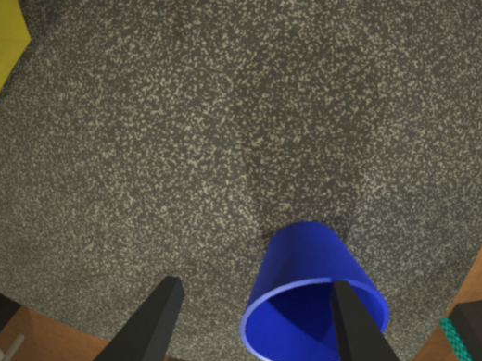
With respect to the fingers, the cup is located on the right.
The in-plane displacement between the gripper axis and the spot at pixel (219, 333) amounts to 53 millimetres left and 153 millimetres down.
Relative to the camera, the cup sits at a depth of 193 millimetres.
